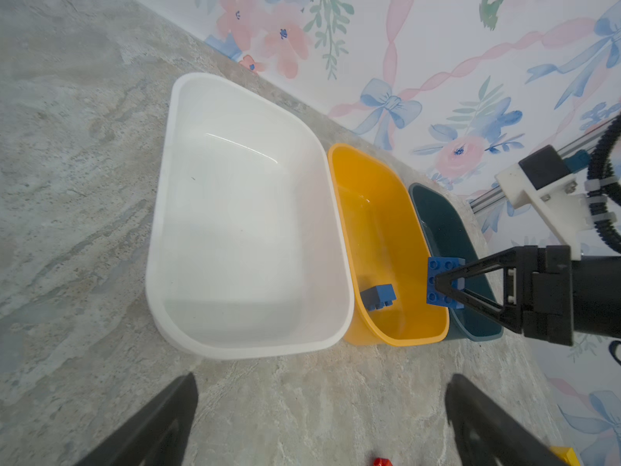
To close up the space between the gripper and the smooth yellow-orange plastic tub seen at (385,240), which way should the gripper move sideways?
right

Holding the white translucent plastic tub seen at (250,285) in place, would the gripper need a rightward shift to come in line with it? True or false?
false

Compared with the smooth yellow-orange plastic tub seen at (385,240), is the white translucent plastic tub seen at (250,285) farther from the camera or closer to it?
closer

